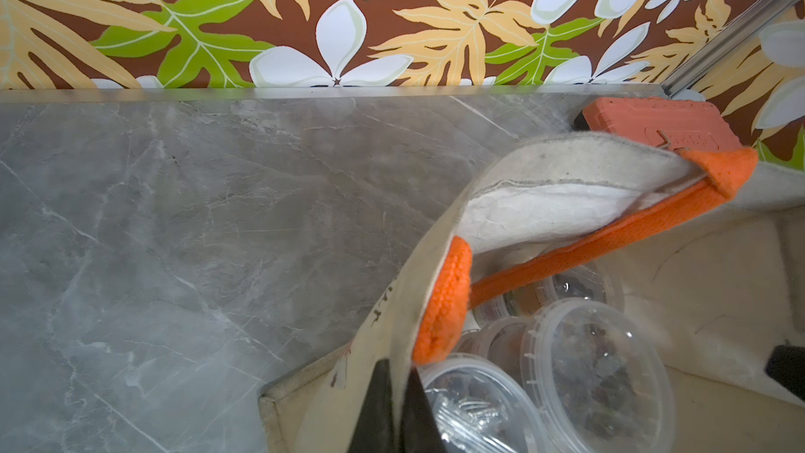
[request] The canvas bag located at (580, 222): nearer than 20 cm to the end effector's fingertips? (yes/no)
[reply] Yes.
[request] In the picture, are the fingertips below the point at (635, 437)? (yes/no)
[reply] No.
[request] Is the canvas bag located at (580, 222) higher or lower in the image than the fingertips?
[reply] Higher.
